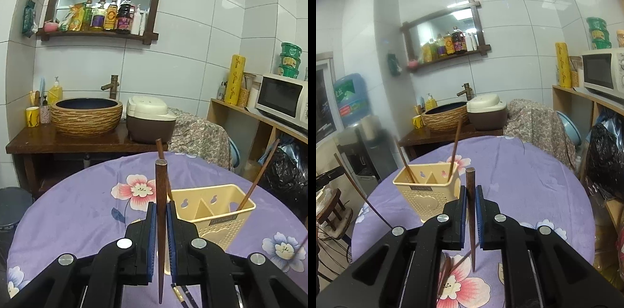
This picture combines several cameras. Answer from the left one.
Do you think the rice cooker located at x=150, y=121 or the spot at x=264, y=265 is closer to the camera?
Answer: spot at x=264, y=265
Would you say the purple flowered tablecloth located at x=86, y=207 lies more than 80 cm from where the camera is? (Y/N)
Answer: N
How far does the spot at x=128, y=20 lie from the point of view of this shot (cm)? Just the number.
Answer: 89.6
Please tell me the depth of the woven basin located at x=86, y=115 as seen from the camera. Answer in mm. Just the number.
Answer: 776
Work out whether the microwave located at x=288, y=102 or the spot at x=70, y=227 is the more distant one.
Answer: microwave located at x=288, y=102
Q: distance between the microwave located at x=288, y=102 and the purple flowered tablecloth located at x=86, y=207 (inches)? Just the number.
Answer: 41.5
